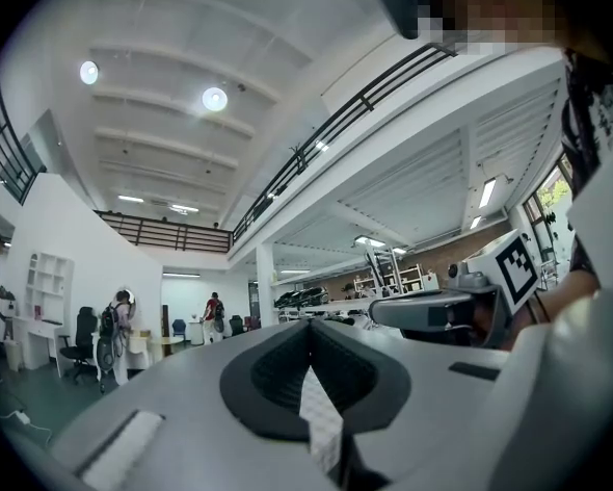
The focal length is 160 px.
Of the spot at [180, 327] and the spot at [222, 206], the lower depth value goes to the spot at [180, 327].
Looking at the spot at [273, 231] and the spot at [183, 123], what sits nearer the lens is the spot at [273, 231].
The z-distance from the camera to the spot at [174, 264] is three hundred sixty-two centimetres.
The depth of the spot at [224, 282] is five hundred twenty-five centimetres.
Relative to the camera, the spot at [178, 288] sits at a depth of four hundred thirteen centimetres.
